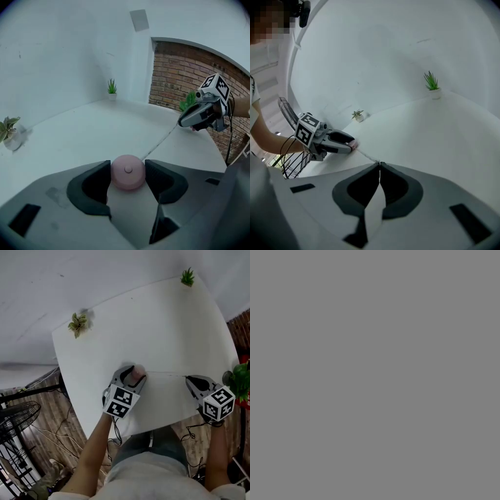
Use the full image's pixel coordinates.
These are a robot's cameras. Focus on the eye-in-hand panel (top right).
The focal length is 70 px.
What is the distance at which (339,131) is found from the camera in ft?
0.911

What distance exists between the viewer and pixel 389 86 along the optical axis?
41.6 centimetres

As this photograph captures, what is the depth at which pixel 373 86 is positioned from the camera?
45.5 cm

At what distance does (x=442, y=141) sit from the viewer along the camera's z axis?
0.368ft

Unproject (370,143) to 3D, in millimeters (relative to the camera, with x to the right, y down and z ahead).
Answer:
(-14, 61, 242)

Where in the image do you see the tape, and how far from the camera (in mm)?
[366,156], 198 mm

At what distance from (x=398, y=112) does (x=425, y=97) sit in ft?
0.640

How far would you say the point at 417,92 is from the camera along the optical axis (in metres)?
0.364

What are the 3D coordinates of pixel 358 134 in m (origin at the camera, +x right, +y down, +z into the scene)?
(-0.082, 0.045, 0.366)

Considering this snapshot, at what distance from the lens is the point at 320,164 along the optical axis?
10.92 inches

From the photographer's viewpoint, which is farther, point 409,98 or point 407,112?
point 409,98

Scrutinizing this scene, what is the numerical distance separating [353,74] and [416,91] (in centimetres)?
43.6

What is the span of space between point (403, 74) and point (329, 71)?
0.618m

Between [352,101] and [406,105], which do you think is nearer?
[406,105]

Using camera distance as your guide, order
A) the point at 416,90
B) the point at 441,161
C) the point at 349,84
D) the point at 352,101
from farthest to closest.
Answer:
the point at 352,101 > the point at 349,84 > the point at 416,90 > the point at 441,161

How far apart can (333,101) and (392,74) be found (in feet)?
1.938

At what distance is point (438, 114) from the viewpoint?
187 mm

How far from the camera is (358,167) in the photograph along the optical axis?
0.168 meters
